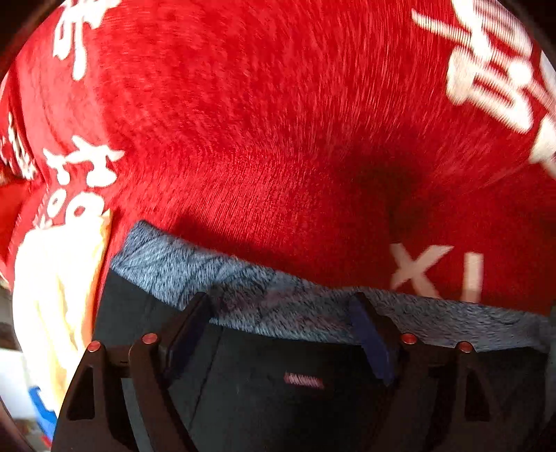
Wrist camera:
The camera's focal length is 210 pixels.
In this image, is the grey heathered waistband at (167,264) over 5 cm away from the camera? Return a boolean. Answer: True
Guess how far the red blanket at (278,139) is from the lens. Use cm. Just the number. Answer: 14.4
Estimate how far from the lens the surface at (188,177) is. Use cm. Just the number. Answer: 18.0
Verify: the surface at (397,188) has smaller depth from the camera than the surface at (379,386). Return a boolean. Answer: False
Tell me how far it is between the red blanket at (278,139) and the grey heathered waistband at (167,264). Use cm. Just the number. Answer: 11.2
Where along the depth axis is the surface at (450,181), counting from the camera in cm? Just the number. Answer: 11.7
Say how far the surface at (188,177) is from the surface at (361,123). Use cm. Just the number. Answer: 15.1
